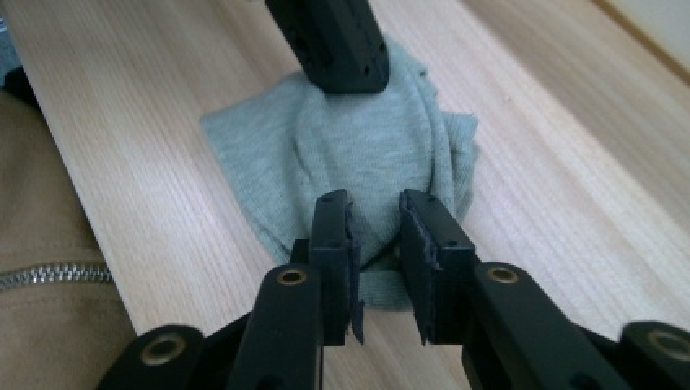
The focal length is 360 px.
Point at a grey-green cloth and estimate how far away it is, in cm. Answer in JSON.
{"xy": [305, 142], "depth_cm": 10.2}
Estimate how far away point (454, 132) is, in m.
0.103
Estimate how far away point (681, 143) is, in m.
0.130
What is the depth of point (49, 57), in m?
0.157
